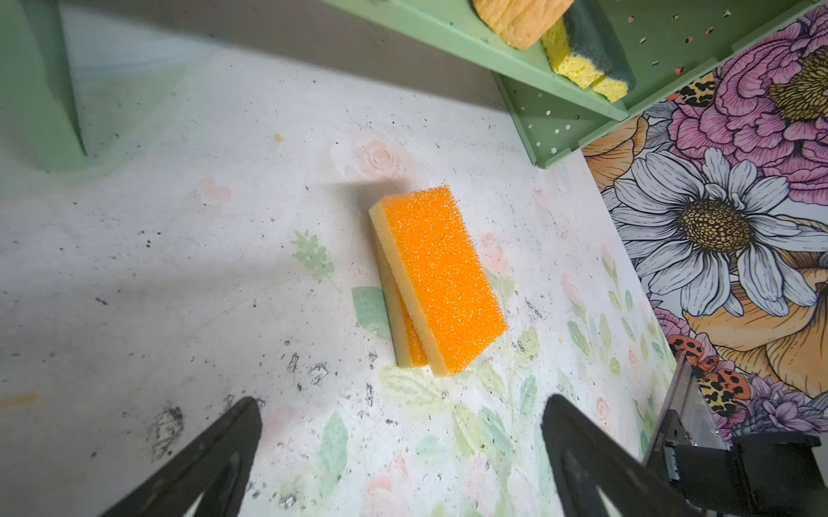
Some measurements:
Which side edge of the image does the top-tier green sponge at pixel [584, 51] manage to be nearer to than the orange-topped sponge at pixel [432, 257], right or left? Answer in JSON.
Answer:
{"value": "right"}
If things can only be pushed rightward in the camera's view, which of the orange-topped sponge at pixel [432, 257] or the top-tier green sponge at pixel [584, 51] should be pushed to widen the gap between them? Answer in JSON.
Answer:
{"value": "the top-tier green sponge"}
